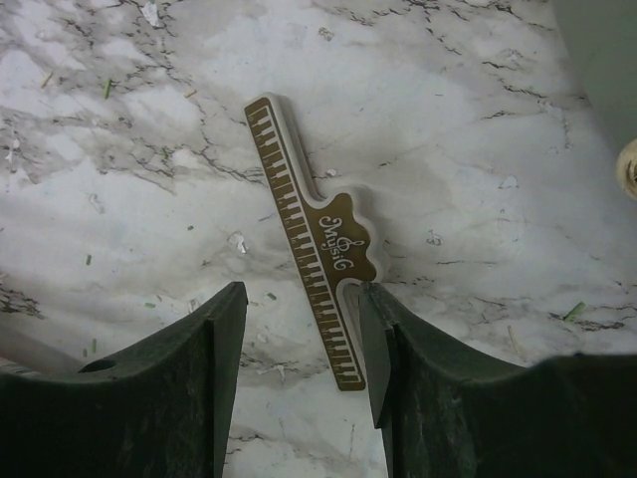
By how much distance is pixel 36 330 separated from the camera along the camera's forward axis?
0.784ft

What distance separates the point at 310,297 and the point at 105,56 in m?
0.16

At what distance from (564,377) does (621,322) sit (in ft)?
0.59

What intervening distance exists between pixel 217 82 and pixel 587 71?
0.16 meters

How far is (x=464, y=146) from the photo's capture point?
6.84 inches

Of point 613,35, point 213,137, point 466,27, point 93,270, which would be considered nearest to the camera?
point 613,35

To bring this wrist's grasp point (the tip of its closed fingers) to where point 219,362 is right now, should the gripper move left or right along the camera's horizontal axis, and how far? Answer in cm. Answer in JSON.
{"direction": "left", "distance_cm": 2.0}

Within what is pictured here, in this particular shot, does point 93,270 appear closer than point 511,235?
No

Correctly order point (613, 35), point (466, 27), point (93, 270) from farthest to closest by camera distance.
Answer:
1. point (93, 270)
2. point (466, 27)
3. point (613, 35)

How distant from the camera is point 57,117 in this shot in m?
0.21

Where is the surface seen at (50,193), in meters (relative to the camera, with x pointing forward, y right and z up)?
(0.222, -0.155, 0.027)

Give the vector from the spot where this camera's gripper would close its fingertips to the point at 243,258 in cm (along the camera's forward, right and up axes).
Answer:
(5.4, -3.3, 0.9)

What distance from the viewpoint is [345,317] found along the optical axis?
0.605ft

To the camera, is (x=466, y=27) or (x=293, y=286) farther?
(x=293, y=286)

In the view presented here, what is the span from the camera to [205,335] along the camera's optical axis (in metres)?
0.10

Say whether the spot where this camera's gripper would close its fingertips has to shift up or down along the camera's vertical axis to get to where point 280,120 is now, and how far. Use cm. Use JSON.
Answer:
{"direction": "up", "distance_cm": 7.2}

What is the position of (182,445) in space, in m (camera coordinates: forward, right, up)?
(0.077, -0.027, -0.041)

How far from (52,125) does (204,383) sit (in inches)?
7.81

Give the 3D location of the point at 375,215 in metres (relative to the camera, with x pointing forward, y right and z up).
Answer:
(0.186, 0.026, 0.012)

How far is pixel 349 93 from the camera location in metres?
0.18

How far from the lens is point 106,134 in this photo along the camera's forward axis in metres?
0.21

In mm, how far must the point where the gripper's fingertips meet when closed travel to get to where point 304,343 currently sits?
65

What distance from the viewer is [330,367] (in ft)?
0.64

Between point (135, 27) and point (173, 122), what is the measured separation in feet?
0.17

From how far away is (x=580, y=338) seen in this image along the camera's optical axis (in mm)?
176

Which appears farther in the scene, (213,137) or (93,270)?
(93,270)

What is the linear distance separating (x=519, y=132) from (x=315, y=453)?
7.51 inches
